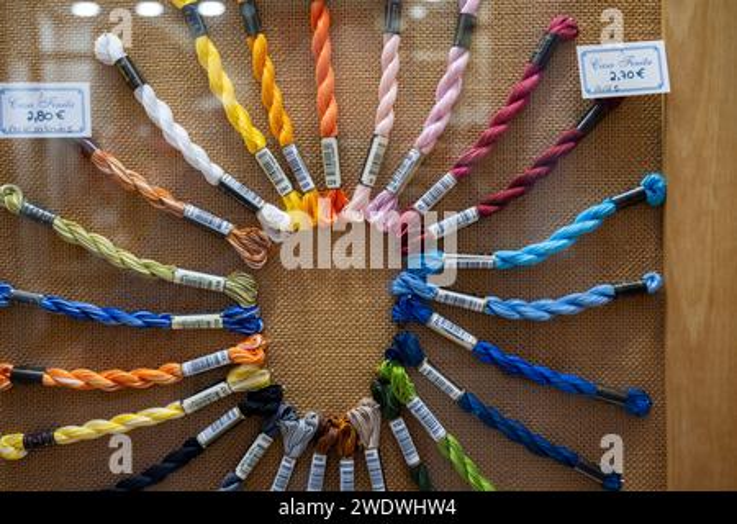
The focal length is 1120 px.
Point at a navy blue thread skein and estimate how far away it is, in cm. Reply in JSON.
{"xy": [521, 365], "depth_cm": 72.9}
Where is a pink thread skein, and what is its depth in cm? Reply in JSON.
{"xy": [497, 120], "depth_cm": 72.8}
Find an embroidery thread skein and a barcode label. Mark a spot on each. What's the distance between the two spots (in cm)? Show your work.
Embroidery thread skein: pixel (523, 305), depth ≈ 73.0 cm
Barcode label: pixel (374, 161), depth ≈ 72.8 cm
Gap in the image plane ≈ 13.5 cm
Depth gap = 73.0 − 72.8 = 0.2 cm
Total distance = √(gap in the image plane² + depth gap²) = √(13.5² + 0.2²) = 13.5 cm
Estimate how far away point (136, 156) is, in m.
0.737
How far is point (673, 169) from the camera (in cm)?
72.8
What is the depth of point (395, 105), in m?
0.735
